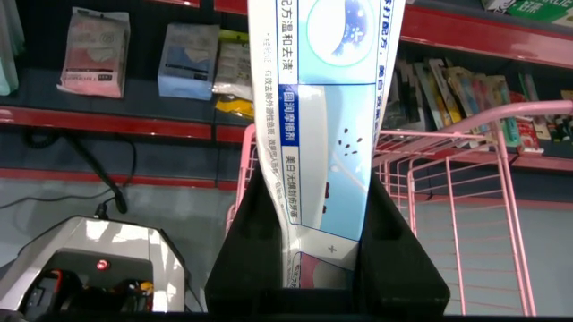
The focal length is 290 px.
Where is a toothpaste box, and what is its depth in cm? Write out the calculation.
Pixel: (185, 75)
Edges: (161, 58), (214, 63)
Size in the image = √((214 - 161)² + (63 - 58)²) = 53 px
Real size ≈ 11.0 cm
Distance from the camera = focal length × real size / size in the image = 290 × 11.0 / 53 = 60.2 cm
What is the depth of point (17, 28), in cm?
62.8
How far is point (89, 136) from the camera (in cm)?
99.0
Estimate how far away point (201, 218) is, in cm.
109.0
